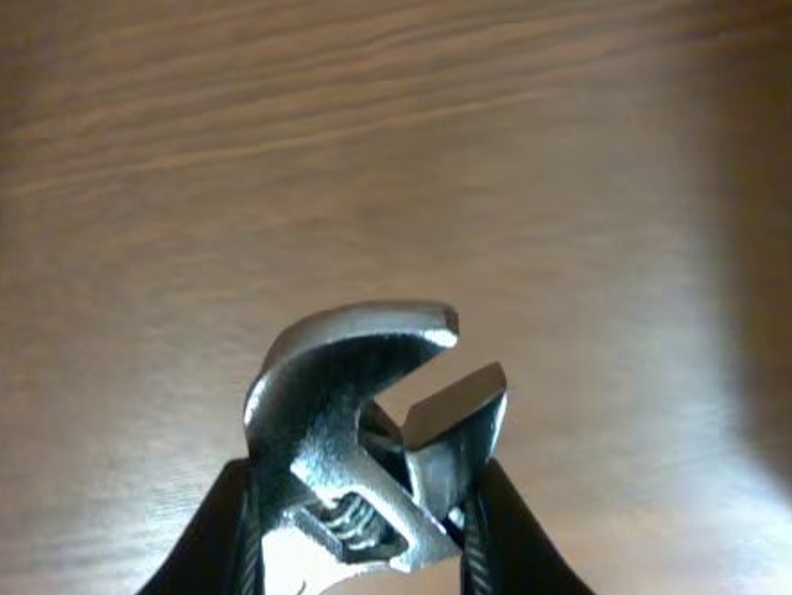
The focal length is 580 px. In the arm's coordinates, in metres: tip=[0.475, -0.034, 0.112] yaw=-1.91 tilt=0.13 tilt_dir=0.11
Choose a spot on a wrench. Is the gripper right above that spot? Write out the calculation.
Wrench: at (346, 377)
Going straight down, the gripper lands at: (370, 495)
Gap right in the picture ≈ -0.004 m
Gap up in the picture ≈ 0.022 m
Picture right, in the arm's axes = (cos(yaw), sin(yaw)) = (cos(-1.91), sin(-1.91)) = (-0.333, -0.943)
Picture up, in the arm's axes = (-sin(yaw), cos(yaw)) = (0.943, -0.333)
Move = gap right · picture right + gap up · picture up = -0.004 · (-0.333, -0.943) + 0.022 · (0.943, -0.333) = (0.022, -0.004) m
Goal = tip + move = (0.475, -0.034) + (0.022, -0.004) = (0.497, -0.038) m
Distance to move = √(0.022² + (-0.004)²) = 0.022 m
Lined up (within 0.02 m)? 0.022 ≥ 0.02, so no
